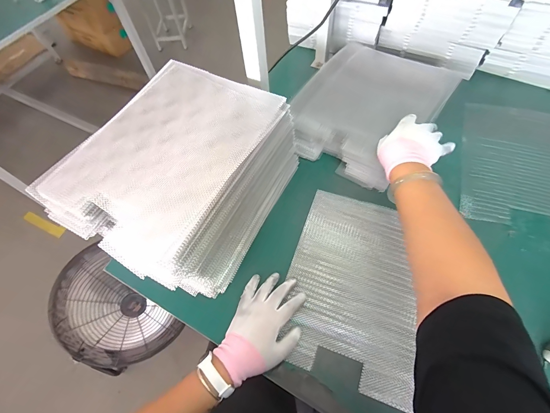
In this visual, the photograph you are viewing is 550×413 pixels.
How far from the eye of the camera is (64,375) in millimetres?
1784

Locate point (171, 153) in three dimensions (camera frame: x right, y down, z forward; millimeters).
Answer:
(-165, -84, 456)

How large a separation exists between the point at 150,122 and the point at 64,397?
2.119m

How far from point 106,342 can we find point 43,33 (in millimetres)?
2348

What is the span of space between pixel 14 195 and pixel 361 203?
1.991 meters

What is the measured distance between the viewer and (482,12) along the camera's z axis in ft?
2.037

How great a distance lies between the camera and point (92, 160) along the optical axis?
44.5 cm

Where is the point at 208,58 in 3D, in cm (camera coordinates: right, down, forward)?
(-50.1, -111.4, 216.3)

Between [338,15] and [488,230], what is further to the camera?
[338,15]

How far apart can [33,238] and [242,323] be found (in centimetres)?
189.4

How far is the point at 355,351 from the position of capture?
0.467 metres

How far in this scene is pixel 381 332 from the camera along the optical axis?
0.467 meters

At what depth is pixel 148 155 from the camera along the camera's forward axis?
0.453 m

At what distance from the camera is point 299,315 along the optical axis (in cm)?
49.8

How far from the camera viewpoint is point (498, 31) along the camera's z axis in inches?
25.06

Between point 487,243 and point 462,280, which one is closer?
point 462,280

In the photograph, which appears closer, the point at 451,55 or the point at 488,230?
the point at 488,230

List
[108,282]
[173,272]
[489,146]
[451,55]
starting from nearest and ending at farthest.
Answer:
[173,272] < [489,146] < [451,55] < [108,282]

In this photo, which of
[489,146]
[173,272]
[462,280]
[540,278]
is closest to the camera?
[462,280]

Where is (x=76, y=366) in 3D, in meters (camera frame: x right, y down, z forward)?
(-1.259, 1.017, 1.820)

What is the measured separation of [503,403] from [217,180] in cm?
37.2

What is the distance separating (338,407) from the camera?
0.437m

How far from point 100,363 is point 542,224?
4.290 feet
